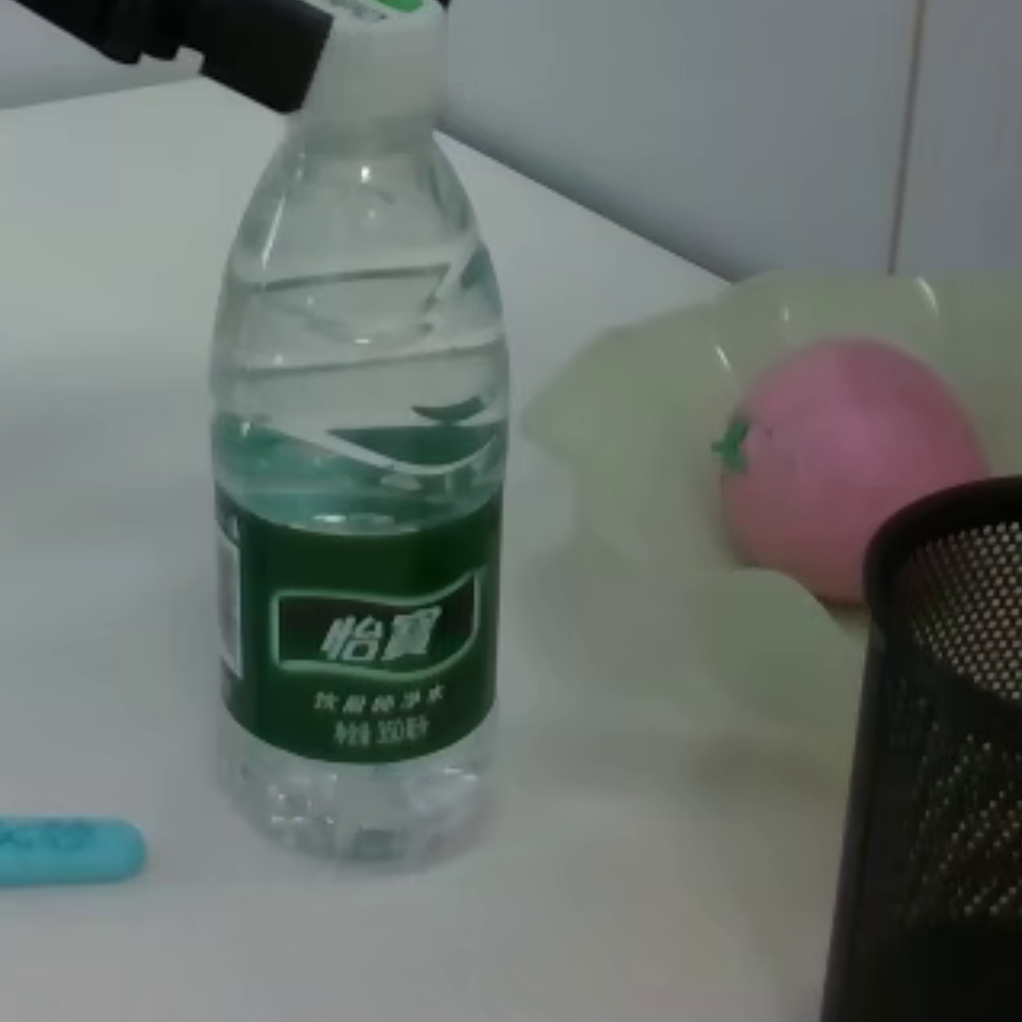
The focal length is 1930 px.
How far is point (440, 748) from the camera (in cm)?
39.4
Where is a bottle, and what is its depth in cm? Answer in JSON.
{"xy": [360, 334], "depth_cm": 36.0}
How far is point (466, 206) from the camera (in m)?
0.370
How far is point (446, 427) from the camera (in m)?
0.366
